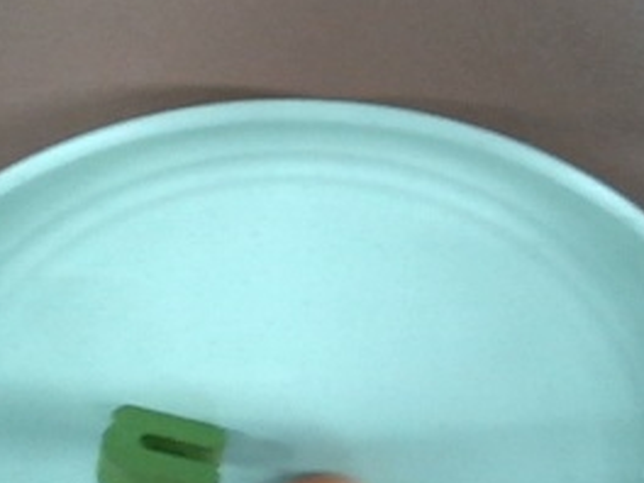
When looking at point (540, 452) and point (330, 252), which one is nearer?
point (330, 252)

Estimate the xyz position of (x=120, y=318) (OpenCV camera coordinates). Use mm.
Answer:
(-39, 15, 184)

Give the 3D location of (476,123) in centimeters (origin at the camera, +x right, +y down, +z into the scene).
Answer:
(2.9, -2.2, 17.8)

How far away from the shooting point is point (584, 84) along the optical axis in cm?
17.5

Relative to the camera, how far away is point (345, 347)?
18.8 cm

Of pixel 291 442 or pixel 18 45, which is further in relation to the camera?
pixel 291 442

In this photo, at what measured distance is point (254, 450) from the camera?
19.8 centimetres

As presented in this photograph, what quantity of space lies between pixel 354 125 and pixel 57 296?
0.069 m

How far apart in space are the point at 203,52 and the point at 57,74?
0.088 ft

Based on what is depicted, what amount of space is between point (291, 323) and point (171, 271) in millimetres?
25

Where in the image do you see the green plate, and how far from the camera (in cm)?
[567, 328], 18.4 cm

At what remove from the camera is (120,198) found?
0.169 meters

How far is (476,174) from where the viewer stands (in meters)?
0.163

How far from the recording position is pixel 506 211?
0.555 ft

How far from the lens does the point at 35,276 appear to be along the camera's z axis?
17.7 cm

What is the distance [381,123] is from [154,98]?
47 mm

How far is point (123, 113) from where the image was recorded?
6.90 inches
